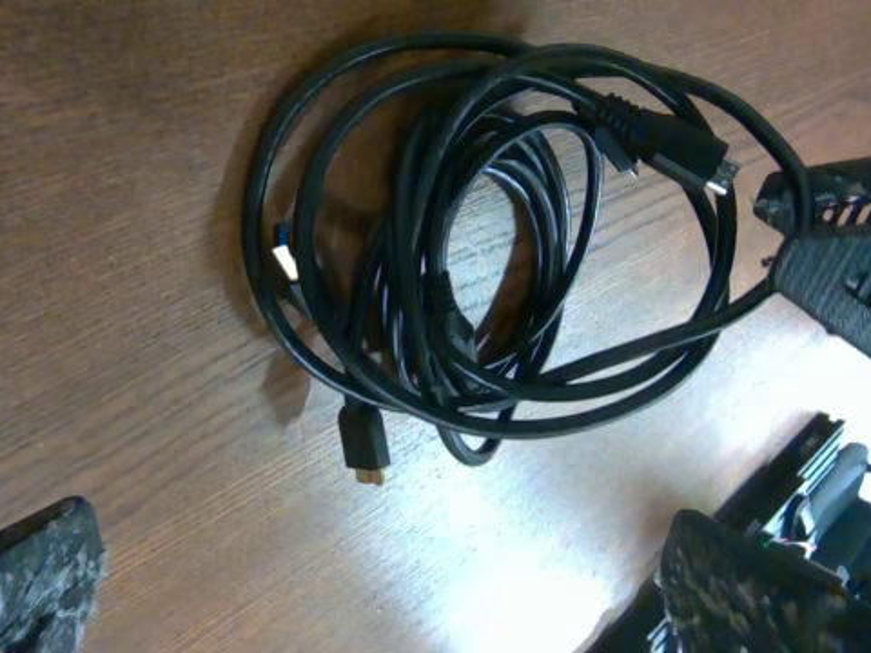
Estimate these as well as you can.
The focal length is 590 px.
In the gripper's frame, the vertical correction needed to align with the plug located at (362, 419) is 4.4 centimetres down.
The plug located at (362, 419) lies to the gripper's left.
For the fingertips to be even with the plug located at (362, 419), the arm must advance 9.5 centimetres.
